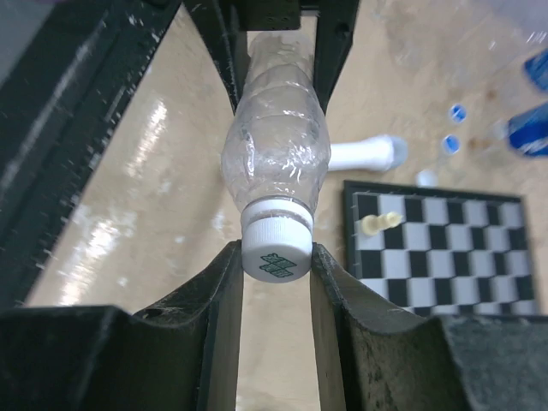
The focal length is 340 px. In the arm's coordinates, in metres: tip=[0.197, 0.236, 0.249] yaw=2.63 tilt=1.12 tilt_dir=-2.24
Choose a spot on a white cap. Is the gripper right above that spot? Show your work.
White cap: pixel (276, 226)
Going straight down, the gripper lands at: (213, 271)
Offset right in the picture: about -0.004 m
Offset up in the picture: about 0.008 m
Picture right, in the arm's axes = (cos(yaw), sin(yaw)) = (cos(2.63), sin(2.63)) = (-0.872, 0.490)
Picture up, in the arm's axes = (-sin(yaw), cos(yaw)) = (-0.490, -0.872)
Move = offset right * picture right + offset up * picture up = -0.004 * (-0.872, 0.490) + 0.008 * (-0.490, -0.872) = (0.000, -0.009) m
Target = tip + move = (0.197, 0.236) + (0.000, -0.009) = (0.197, 0.227) m
Distance to move = sqrt(0.000^2 + (-0.009)^2) = 0.009 m
Lined up (within 0.02 m)? 0.009 < 0.02, so yes
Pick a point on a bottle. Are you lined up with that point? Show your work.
Bottle: pixel (275, 160)
Going straight down, the gripper lands at: (213, 271)
Offset right in the picture: about -0.002 m
Offset up in the picture: about 0.042 m
Picture right, in the arm's axes = (cos(yaw), sin(yaw)) = (cos(2.63), sin(2.63)) = (-0.872, 0.490)
Picture up, in the arm's axes = (-sin(yaw), cos(yaw)) = (-0.490, -0.872)
Move = offset right * picture right + offset up * picture up = -0.002 * (-0.872, 0.490) + 0.042 * (-0.490, -0.872) = (-0.019, -0.038) m
Target = tip + move = (0.197, 0.236) + (-0.019, -0.038) = (0.178, 0.198) m
Distance to move = sqrt((-0.019)^2 + (-0.038)^2) = 0.042 m
Lined up (within 0.02 m)? 0.042 >= 0.02, so no
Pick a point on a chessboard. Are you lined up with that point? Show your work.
Chessboard: pixel (455, 257)
Going straight down, the gripper lands at: (213, 271)
Offset right in the picture: about 0.321 m
Offset up in the picture: about 0.019 m
Picture right, in the arm's axes = (cos(yaw), sin(yaw)) = (cos(2.63), sin(2.63)) = (-0.872, 0.490)
Picture up, in the arm's axes = (-sin(yaw), cos(yaw)) = (-0.490, -0.872)
Move = offset right * picture right + offset up * picture up = 0.321 * (-0.872, 0.490) + 0.019 * (-0.490, -0.872) = (-0.289, 0.141) m
Target = tip + move = (0.197, 0.236) + (-0.289, 0.141) = (-0.092, 0.377) m
Distance to move = sqrt((-0.289)^2 + 0.141^2) = 0.322 m
Lined up (within 0.02 m)? 0.322 >= 0.02, so no
